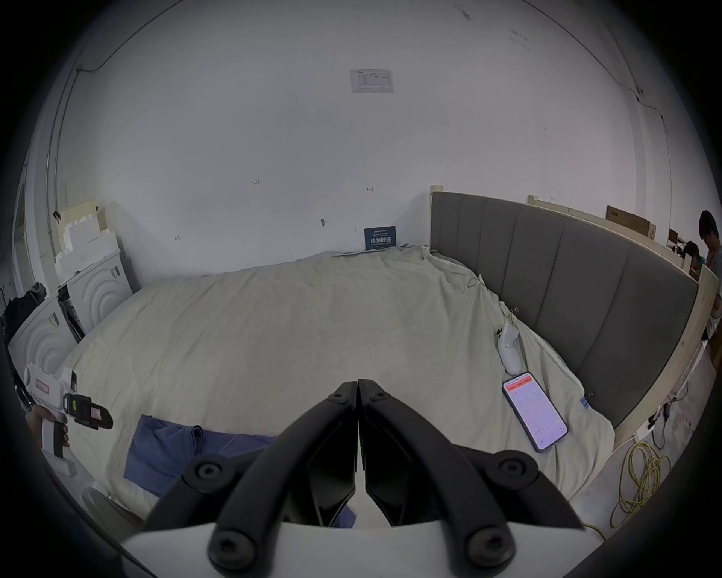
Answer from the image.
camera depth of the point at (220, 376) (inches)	16.0
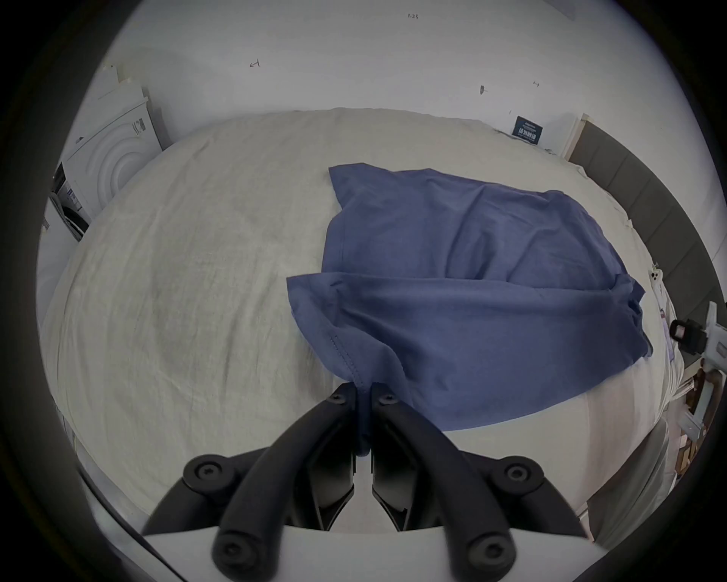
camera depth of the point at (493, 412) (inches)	5.5
